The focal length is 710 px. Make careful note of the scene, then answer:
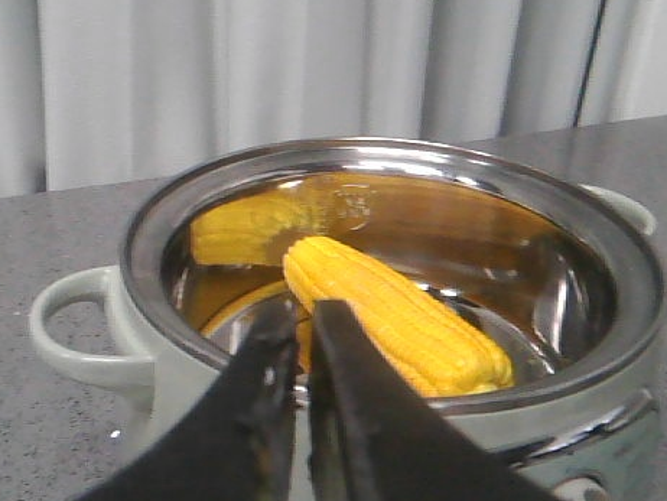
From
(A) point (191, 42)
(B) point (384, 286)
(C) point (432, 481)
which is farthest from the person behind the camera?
(A) point (191, 42)

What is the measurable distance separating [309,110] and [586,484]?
0.53 metres

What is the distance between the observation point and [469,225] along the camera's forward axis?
42.1cm

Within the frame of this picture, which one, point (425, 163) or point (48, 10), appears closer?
point (425, 163)

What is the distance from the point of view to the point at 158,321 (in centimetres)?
26.8

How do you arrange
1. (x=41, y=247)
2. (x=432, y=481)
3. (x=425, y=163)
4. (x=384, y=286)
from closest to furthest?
(x=432, y=481) < (x=384, y=286) < (x=425, y=163) < (x=41, y=247)

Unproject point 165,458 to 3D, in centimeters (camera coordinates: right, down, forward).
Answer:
(-1.6, 2.0, 6.9)

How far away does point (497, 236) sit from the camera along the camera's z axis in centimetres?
41.3

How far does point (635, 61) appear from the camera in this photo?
0.88 metres

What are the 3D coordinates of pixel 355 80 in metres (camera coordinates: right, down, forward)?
(0.024, -0.178, 0.733)

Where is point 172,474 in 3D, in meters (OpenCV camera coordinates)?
(-0.015, 0.020, 0.066)

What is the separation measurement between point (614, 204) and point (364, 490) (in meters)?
0.37

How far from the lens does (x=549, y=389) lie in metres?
0.25

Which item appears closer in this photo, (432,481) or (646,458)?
(432,481)

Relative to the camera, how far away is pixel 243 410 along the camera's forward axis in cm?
8.0

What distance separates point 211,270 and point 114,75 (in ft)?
1.09

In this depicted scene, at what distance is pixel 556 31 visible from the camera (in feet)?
2.75

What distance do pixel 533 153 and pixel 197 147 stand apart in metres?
0.39

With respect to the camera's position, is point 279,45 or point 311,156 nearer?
point 311,156

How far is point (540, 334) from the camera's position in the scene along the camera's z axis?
1.296ft

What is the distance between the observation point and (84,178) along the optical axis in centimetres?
68.3

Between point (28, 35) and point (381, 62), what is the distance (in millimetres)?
355

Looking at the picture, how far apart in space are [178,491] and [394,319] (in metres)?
0.30
